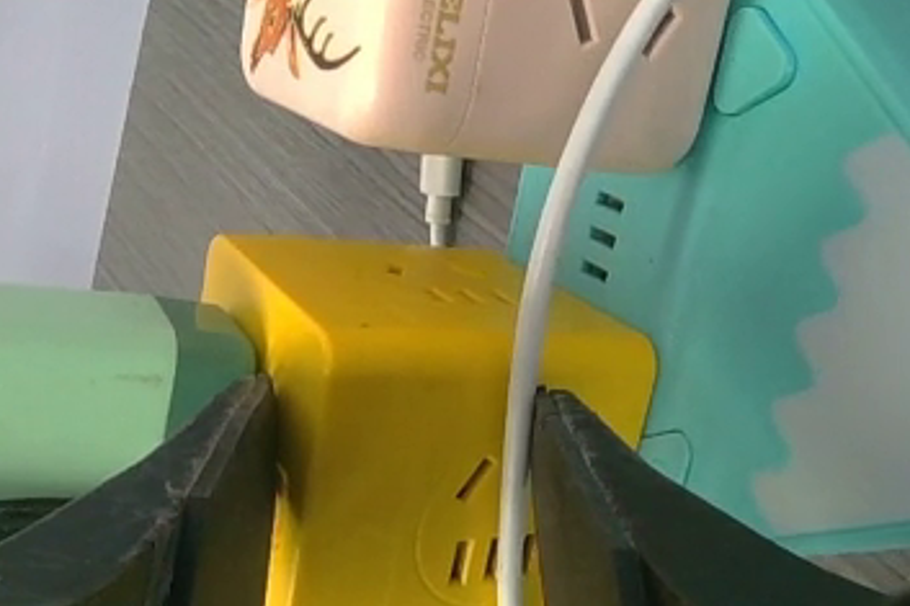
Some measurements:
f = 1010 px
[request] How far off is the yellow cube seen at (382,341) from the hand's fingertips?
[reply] 1.5 cm
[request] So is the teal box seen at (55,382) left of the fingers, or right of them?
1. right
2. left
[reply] 2
